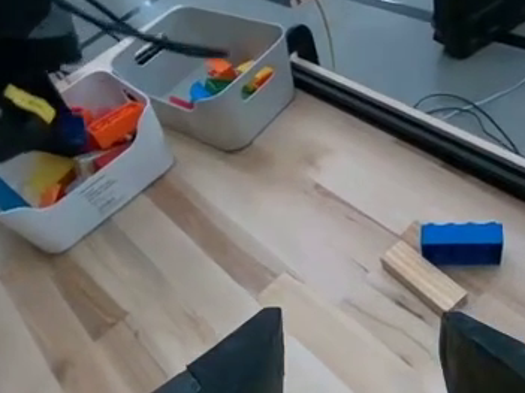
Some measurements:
How far ahead of the fingertips, along the approach axis, is the long blue block at <458, 244>, in cm?
Answer:
26.8 centimetres
Give me the side offset to the long blue block at <458, 244>, measured from the fingertips. Answer in cm.
Answer:
10.2 centimetres to the right
